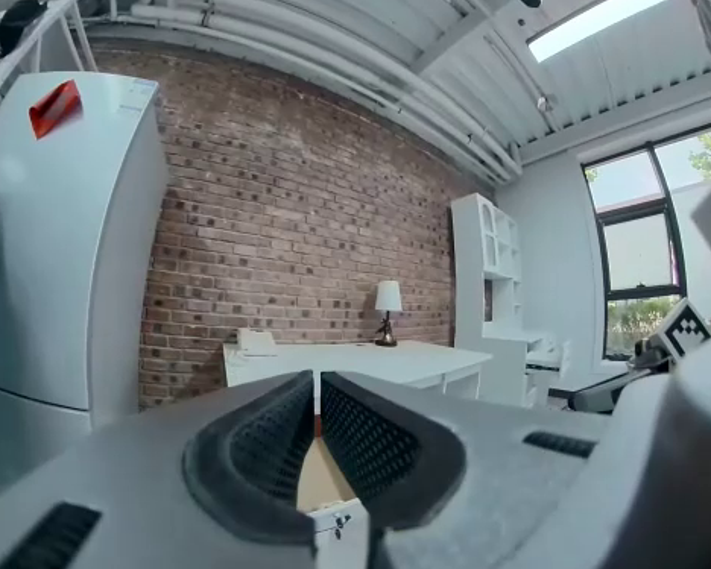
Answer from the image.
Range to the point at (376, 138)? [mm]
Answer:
1560 mm
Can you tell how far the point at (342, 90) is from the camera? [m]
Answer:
1.393 m
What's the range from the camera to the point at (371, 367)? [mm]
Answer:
886 mm
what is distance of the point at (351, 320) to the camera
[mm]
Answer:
1359 mm
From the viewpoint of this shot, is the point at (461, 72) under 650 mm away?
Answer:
no
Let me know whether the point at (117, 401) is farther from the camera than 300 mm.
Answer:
yes
